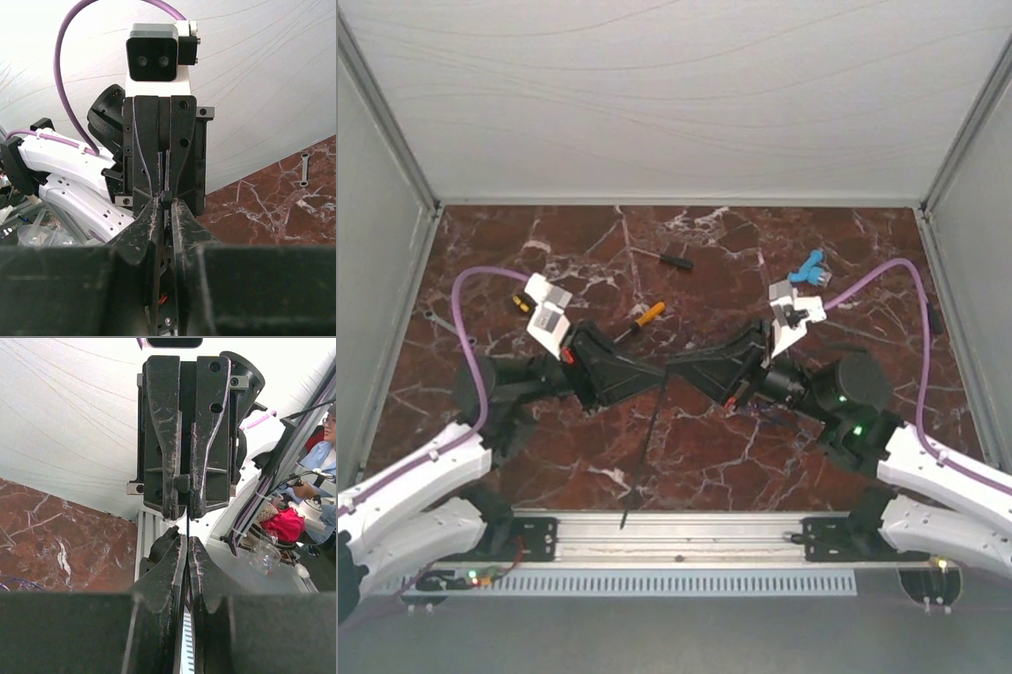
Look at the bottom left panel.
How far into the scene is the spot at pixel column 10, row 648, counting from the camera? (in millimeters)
Approximately 32 mm.
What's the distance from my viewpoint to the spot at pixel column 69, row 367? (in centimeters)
Approximately 67.0 cm.
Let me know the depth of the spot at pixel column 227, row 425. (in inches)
Approximately 8.0 in.
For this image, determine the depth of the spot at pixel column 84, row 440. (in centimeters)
Approximately 75.0 cm.
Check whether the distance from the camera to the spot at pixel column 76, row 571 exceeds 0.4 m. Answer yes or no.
Yes.
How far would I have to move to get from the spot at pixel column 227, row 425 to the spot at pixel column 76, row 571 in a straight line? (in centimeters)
Approximately 45.8 cm.
